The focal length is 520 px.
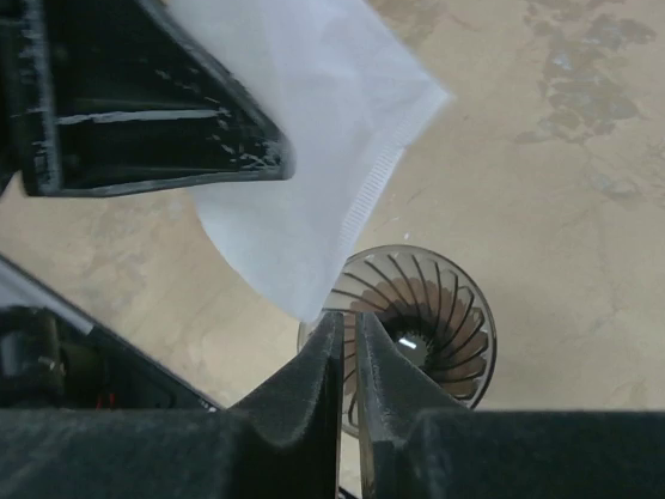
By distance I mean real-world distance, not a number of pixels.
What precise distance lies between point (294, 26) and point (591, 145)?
407mm

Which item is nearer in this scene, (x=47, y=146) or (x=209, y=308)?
(x=47, y=146)

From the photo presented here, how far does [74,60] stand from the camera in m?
0.145

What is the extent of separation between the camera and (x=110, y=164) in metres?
0.160

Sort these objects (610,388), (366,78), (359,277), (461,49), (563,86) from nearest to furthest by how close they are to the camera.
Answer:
(366,78) < (359,277) < (610,388) < (563,86) < (461,49)

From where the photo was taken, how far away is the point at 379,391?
0.086 m

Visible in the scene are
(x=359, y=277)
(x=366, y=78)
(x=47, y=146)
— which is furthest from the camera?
(x=359, y=277)

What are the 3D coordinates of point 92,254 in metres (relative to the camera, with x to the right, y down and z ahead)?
(-0.271, 0.006, 0.597)

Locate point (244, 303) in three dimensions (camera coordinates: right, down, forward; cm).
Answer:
(-8.9, 5.5, 53.1)

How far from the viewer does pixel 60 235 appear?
2.025 ft

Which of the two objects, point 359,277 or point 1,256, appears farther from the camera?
point 1,256

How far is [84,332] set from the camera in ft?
1.859

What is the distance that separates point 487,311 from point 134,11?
0.688 ft

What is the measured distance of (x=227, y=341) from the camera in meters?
0.524

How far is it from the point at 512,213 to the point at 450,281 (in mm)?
224

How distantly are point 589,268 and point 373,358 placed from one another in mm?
412

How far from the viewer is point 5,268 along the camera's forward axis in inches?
24.37

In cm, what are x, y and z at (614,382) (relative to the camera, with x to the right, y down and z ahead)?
(23.7, 11.1, 42.1)

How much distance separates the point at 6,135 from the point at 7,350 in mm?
339

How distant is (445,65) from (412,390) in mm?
519

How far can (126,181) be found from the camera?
0.537 ft

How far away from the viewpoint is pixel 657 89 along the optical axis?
48.0 centimetres

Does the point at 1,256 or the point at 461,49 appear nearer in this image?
the point at 461,49
